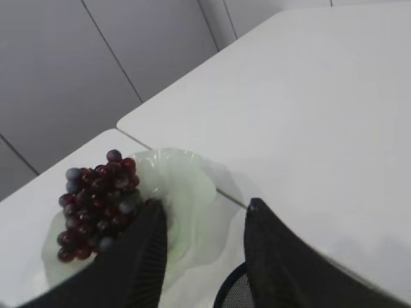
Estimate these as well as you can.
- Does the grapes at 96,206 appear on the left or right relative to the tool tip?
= left
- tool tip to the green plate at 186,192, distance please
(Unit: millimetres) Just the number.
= 295
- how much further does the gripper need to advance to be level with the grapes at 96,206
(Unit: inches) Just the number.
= 8.0
